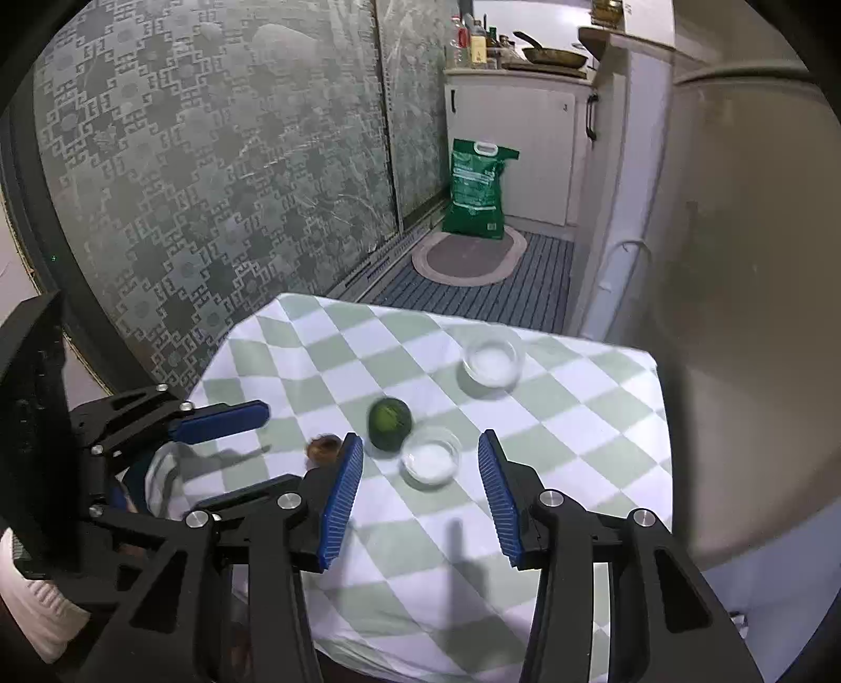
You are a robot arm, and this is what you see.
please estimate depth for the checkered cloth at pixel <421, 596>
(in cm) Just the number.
11.0
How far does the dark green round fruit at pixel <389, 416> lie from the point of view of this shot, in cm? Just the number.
17.0
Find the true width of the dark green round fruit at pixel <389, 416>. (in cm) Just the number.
2.4
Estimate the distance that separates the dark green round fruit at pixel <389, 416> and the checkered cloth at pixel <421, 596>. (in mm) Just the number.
94
